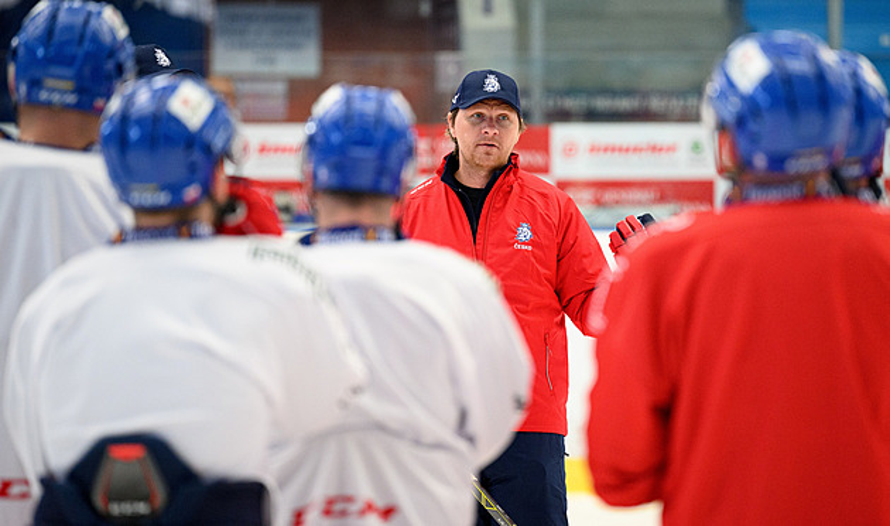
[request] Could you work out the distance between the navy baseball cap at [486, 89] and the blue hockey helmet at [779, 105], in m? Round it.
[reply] They're about 1.54 m apart.
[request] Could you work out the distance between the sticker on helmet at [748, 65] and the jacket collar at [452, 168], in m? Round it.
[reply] They're about 1.52 m apart.
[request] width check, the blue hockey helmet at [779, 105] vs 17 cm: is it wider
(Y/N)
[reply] Y.
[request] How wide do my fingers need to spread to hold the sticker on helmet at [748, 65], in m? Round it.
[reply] Roughly 0.08 m.
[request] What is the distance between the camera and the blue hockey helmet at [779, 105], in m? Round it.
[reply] 2.67 m.
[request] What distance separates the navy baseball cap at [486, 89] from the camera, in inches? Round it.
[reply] It's roughly 163 in from the lens.
